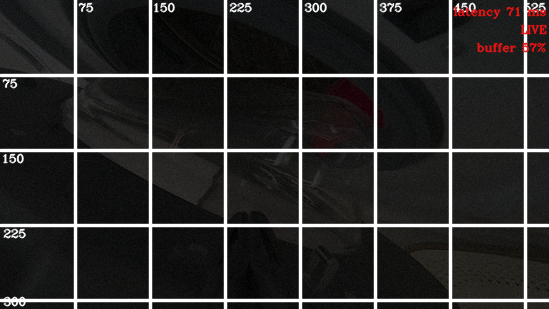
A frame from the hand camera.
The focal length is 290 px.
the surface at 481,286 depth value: 396 millimeters
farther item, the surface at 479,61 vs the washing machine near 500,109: the washing machine near 500,109
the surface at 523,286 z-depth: 354 millimeters
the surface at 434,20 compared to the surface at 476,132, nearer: the surface at 434,20
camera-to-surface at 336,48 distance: 138 millimeters
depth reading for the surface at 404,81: 146 millimeters
